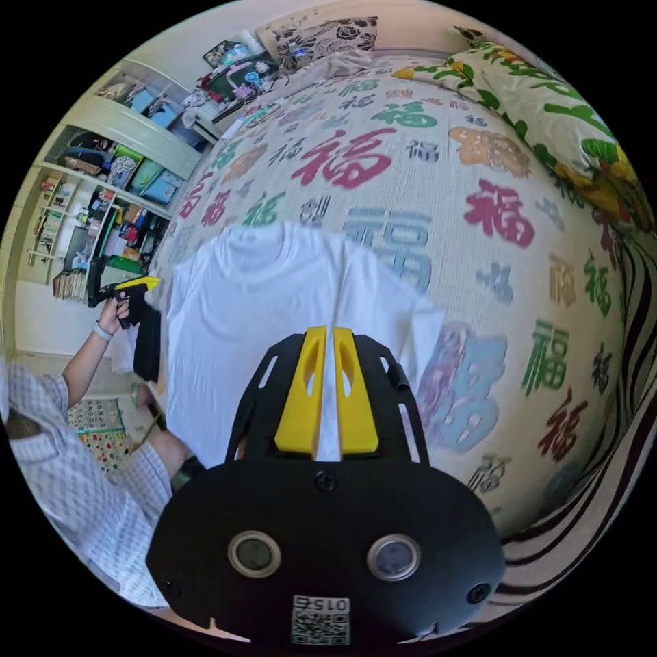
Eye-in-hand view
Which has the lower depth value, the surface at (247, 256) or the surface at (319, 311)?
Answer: the surface at (319, 311)
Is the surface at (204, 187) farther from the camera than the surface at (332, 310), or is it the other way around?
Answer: the surface at (204, 187)
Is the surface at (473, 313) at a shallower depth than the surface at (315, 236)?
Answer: yes
